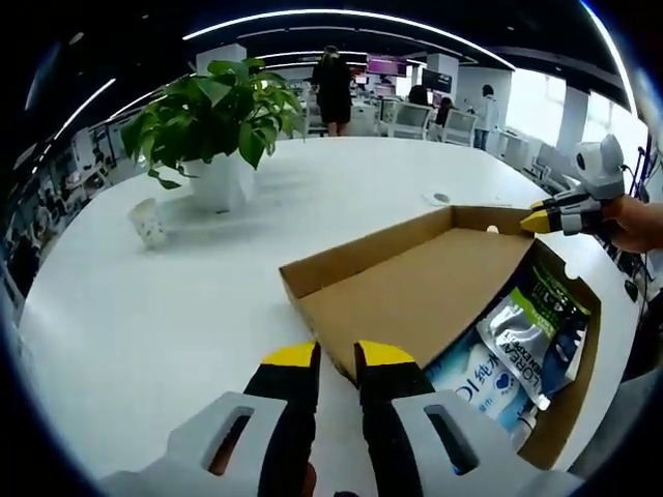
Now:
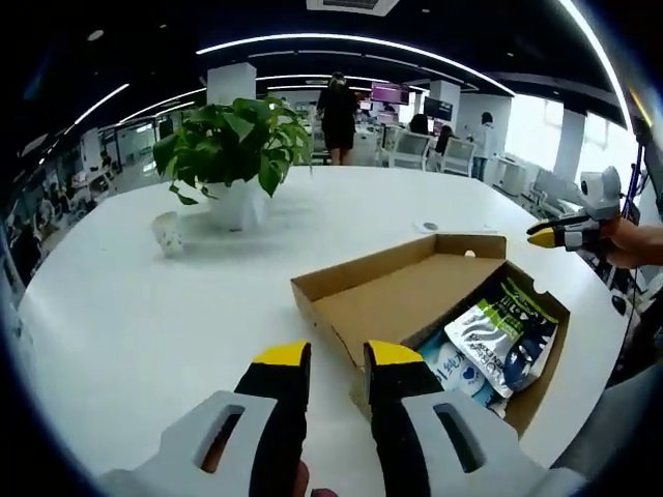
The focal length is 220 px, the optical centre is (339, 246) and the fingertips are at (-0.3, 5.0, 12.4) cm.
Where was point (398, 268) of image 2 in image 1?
[409, 247]
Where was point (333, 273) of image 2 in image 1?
[329, 258]
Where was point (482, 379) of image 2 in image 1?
[517, 387]
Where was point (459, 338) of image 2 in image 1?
[493, 338]
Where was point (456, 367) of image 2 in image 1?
[489, 374]
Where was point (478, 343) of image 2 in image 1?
[514, 344]
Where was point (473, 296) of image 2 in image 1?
[507, 285]
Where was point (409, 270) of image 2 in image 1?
[423, 249]
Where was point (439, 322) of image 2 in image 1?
[471, 320]
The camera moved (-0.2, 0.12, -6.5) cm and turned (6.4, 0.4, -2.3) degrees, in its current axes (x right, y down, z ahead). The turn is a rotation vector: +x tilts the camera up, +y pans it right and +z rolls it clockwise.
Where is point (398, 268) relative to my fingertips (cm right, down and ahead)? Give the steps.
Match in image 1: (409, 247)
Lens distortion: too large to triangulate
Depth ≈ 35.9 cm
Right of the camera ≈ 9.8 cm
Down from the camera ≈ 3.7 cm
Offset = (right, down, depth) − fingertips = (9.8, 3.7, 35.9) − (-0.3, 5.0, 12.4) = (10.1, -1.3, 23.5) cm
Between the fingers? no
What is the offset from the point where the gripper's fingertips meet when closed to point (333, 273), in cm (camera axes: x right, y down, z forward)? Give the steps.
Match in image 1: (329, 258)
Lens distortion: too large to triangulate
Depth ≈ 30.3 cm
Right of the camera = (x − centre x) × depth / focal length = (333 − 339) × 30.3 / 220 = -0.8 cm
Down from the camera = (y − centre y) × depth / focal length = (273 − 246) × 30.3 / 220 = 3.7 cm
Offset = (right, down, depth) − fingertips = (-0.8, 3.7, 30.3) − (-0.3, 5.0, 12.4) = (-0.5, -1.3, 17.9) cm
Between the fingers? no
